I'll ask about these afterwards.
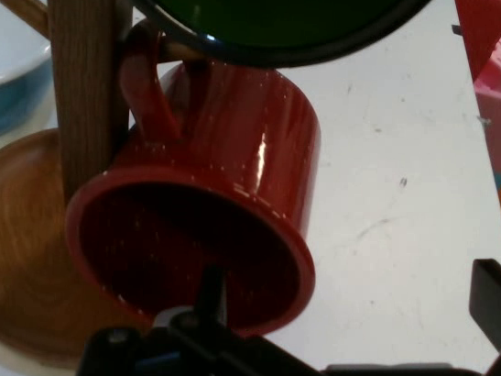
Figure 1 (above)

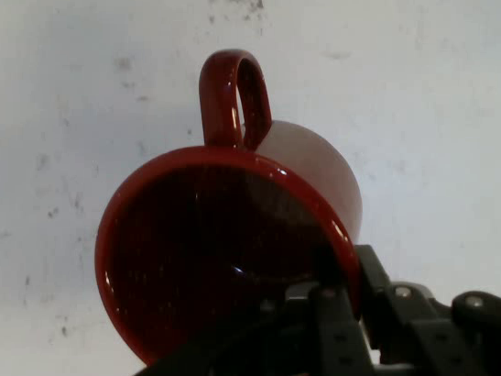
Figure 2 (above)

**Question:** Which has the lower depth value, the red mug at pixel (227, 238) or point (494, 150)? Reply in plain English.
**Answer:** The red mug at pixel (227, 238), it seems.

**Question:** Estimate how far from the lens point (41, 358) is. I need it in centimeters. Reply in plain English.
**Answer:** About 31.8 centimetres from the camera.

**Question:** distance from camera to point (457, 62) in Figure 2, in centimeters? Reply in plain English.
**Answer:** The camera is 33.0 centimetres from point (457, 62) in Figure 2.

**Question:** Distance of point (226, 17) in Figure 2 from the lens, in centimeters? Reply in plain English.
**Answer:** Somewhere near 34.8 centimetres.

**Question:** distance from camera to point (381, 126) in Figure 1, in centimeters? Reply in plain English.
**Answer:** About 42.4 centimetres from the camera.

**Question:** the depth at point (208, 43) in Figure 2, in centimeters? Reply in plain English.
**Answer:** 34.5 centimetres.

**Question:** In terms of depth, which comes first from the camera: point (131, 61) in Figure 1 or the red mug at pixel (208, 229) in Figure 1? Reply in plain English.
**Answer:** Point (131, 61) in Figure 1 is the nearer one.

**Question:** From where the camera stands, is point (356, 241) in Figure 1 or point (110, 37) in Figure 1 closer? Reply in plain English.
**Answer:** Point (110, 37) in Figure 1, it seems.

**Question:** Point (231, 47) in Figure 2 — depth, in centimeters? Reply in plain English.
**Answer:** Roughly 34.4 centimetres from the viewpoint.

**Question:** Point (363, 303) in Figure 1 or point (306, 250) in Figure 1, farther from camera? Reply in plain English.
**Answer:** Point (363, 303) in Figure 1 is farther.

